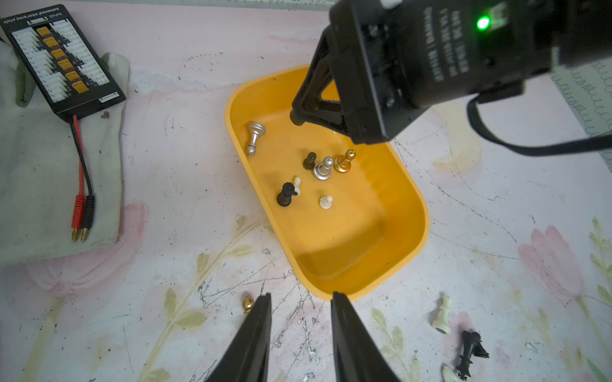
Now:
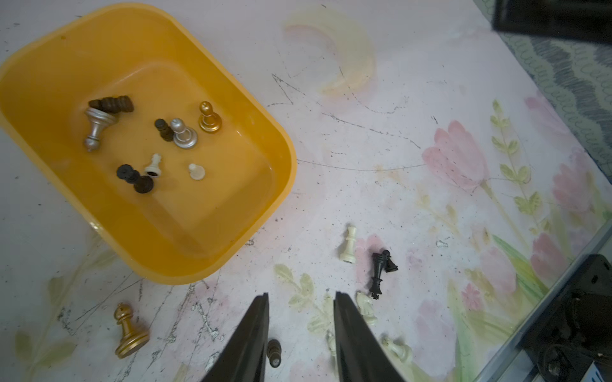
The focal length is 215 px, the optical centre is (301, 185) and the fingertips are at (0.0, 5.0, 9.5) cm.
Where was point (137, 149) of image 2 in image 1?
[282, 168]
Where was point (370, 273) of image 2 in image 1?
[457, 350]
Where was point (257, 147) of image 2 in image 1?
[376, 198]
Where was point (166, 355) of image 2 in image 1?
[270, 357]
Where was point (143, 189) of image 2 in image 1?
[283, 202]
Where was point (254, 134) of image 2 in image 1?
[377, 186]
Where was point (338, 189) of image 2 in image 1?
[437, 256]
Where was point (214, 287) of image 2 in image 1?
[319, 309]
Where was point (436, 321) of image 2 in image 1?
out of view
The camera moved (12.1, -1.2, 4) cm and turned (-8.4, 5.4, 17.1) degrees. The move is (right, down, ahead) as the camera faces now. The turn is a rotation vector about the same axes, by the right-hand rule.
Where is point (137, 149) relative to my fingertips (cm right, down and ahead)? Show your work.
Match in image 1: (282, 168)
Lens distortion: small
With the camera's turn undone = (282, 168) rotated by (8.4, -5.4, -17.1) degrees = (252, 145)
Parallax in x = 252 - 137 = 115 px
Pixels from centre = 252 - 301 = -49 px
Depth = (focal length * move right - pixels from centre * move ahead) / parallax = (215 * 12.1 - (-49) * 4) / 115 = (2601.5 - (-196)) / 115 = 2797.5 / 115 = 24.3 cm
Right of the camera ≈ -18.6 cm
Down from the camera ≈ -3.8 cm
From the fingertips = (right, down, depth) - fingertips = (-18.6, -3.8, 24.3) - (0.0, 5.0, 9.5) = (-18.6, -8.8, 14.8) cm
Between the fingers? no
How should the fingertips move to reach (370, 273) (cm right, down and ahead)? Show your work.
Match in image 1: (457, 350)
Lens distortion: small
With the camera's turn undone = (457, 350) rotated by (8.4, -5.4, -17.1) degrees = (449, 255)
Parallax in x = 449 - 370 = 79 px
Pixels from centre = 449 - 301 = 148 px
Depth = (focal length * move right - pixels from centre * move ahead) / parallax = (215 * 12.1 - 148 * 4) / 79 = (2601.5 - 592) / 79 = 2009.5 / 79 = 25.4 cm
Right of the camera ≈ 8.1 cm
Down from the camera ≈ 9.8 cm
From the fingertips = (right, down, depth) - fingertips = (8.1, 9.8, 25.4) - (0.0, 5.0, 9.5) = (8.1, 4.8, 15.9) cm
Between the fingers? no
